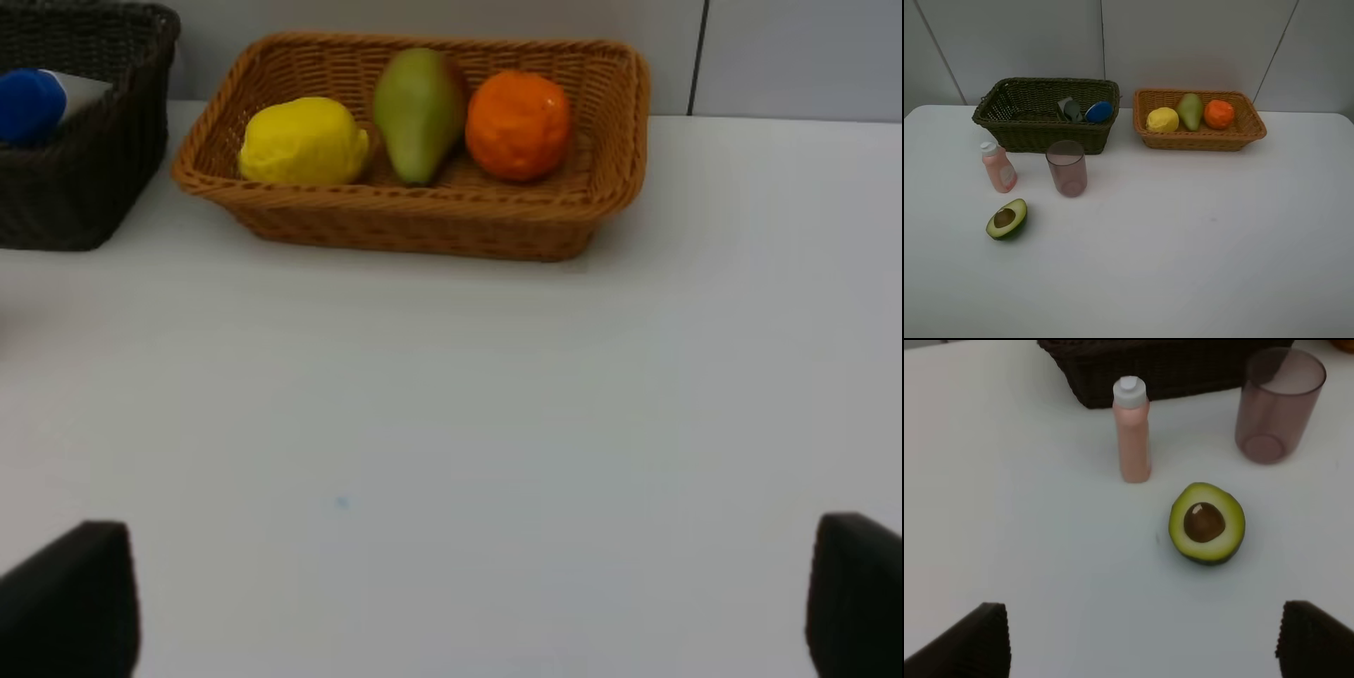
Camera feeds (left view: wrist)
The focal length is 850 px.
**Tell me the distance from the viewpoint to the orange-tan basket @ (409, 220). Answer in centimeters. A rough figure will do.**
54 centimeters

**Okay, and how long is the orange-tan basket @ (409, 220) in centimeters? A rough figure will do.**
30 centimeters

